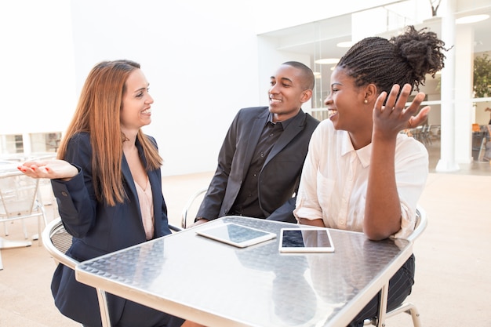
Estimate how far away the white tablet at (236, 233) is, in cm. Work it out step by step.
Opposite edges: (196, 231), (276, 235)
Real size ≈ 25.3 cm
Size in the image = √((276 - 196)² + (235 - 231)²) = 80 px
Focal length ≈ 400 px
Depth = focal length × real size / size in the image = 400 × 25.3 / 80 = 126.5 cm
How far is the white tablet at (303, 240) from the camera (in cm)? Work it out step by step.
Opposite edges: (279, 242), (332, 241)
Real size ≈ 15.8 cm
Size in the image = √((332 - 279)² + (242 - 241)²) = 53 px
Depth = focal length × real size / size in the image = 400 × 15.8 / 53 = 119.2 cm
